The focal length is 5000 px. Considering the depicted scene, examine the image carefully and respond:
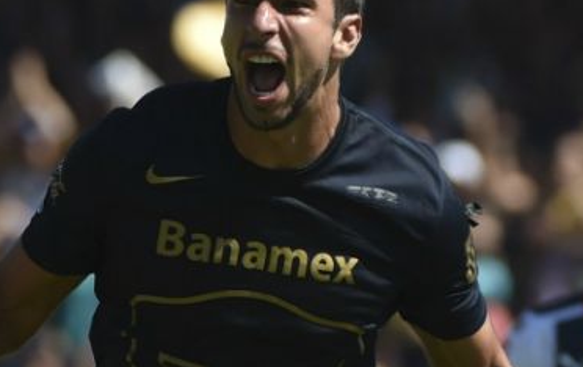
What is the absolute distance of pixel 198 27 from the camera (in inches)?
1256

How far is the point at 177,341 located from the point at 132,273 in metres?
0.21

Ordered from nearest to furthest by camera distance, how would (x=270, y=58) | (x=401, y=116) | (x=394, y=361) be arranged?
(x=270, y=58) < (x=394, y=361) < (x=401, y=116)

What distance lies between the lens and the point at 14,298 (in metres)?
12.3

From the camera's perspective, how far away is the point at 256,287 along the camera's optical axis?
11.8m

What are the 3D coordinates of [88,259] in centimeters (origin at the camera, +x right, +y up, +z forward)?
(-49, -18, 1206)

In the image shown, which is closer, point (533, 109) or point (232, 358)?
point (232, 358)

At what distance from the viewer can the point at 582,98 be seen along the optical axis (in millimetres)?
35312

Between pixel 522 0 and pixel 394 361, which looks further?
pixel 522 0

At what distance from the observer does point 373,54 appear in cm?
3618

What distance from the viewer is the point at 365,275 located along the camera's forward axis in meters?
11.9

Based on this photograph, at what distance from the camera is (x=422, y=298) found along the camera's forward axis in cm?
1213

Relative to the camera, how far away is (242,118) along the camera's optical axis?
11.9m

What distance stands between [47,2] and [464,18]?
10.3 ft

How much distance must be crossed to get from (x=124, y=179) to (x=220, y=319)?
1.35 feet

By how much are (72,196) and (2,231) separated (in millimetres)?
17866

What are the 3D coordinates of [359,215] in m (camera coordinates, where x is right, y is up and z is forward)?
(0.16, -0.08, 11.92)

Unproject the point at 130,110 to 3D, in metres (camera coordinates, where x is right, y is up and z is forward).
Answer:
(-0.39, 0.18, 12.12)

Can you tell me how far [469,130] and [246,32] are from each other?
21.5 meters

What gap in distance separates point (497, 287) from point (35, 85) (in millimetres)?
5454

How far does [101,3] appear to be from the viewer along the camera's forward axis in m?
37.5

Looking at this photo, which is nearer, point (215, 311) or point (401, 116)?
point (215, 311)

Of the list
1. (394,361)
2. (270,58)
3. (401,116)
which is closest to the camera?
(270,58)
